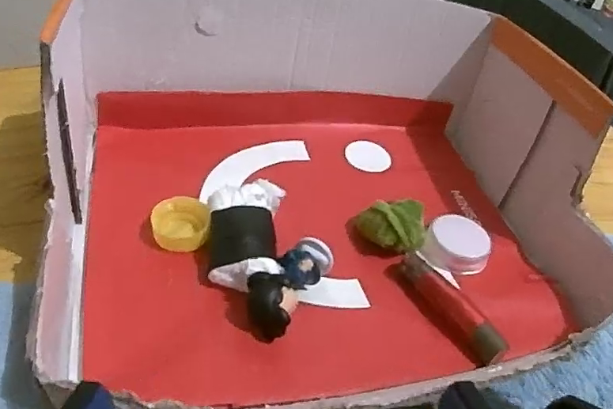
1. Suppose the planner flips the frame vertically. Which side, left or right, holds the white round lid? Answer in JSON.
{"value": "right"}
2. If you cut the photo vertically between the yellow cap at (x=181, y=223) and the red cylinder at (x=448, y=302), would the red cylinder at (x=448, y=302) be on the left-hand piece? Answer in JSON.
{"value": "no"}
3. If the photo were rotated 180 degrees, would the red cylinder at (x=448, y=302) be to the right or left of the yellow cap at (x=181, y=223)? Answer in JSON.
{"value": "left"}
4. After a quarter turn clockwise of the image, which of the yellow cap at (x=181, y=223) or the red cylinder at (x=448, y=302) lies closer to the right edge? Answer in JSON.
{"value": "the yellow cap"}
